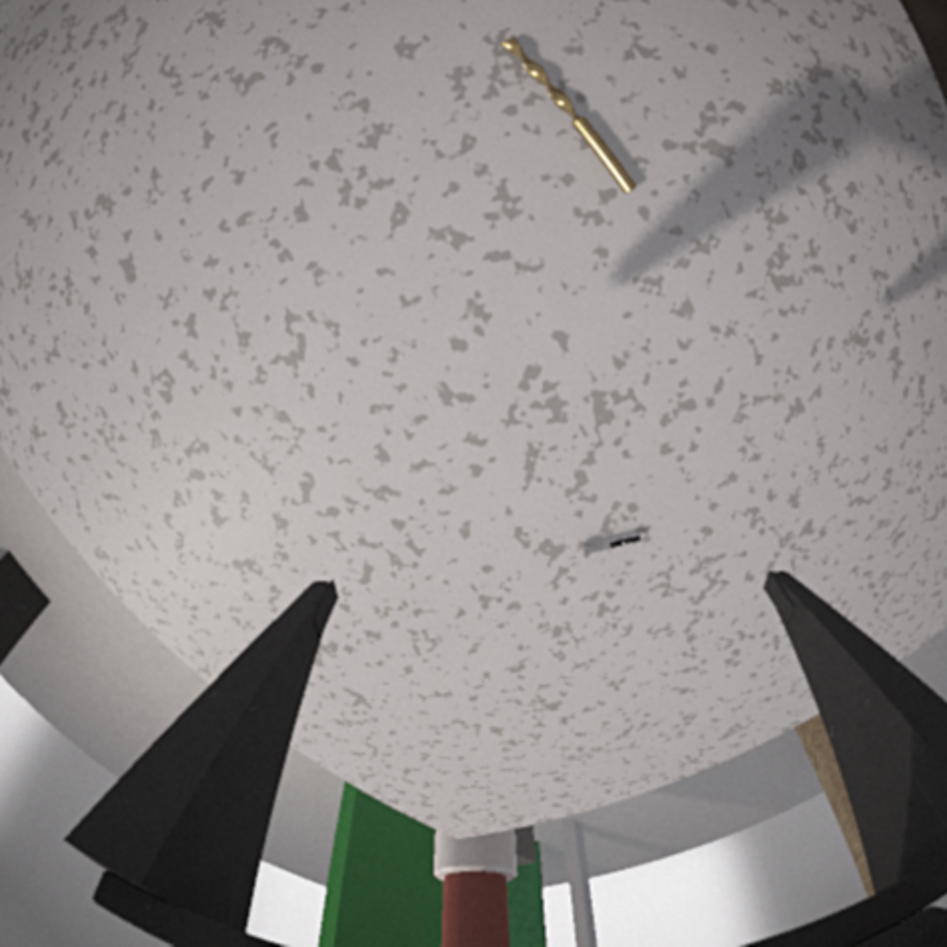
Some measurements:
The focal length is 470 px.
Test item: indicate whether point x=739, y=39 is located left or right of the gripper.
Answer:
I'd say right.
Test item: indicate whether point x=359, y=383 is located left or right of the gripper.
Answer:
I'd say left.
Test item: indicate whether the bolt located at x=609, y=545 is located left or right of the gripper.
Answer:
I'd say right.
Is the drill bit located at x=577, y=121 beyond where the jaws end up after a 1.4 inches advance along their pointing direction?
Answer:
yes
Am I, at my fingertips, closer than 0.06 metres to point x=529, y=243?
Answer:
no
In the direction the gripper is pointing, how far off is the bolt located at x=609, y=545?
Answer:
Close to 0.074 metres.
